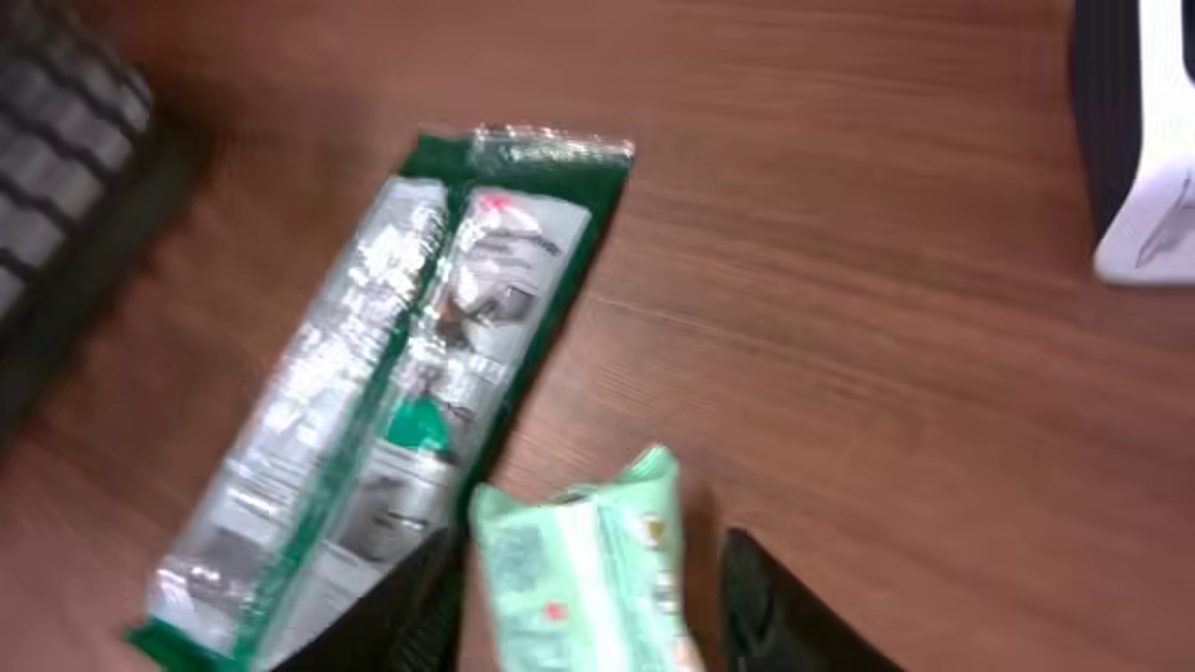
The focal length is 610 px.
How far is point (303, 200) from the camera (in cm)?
36.9
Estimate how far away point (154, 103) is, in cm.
38.8
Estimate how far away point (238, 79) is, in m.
0.447
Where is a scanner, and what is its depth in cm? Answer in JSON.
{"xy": [1139, 168], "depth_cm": 17.3}
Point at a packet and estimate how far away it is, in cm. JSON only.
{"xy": [579, 579], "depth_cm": 19.9}
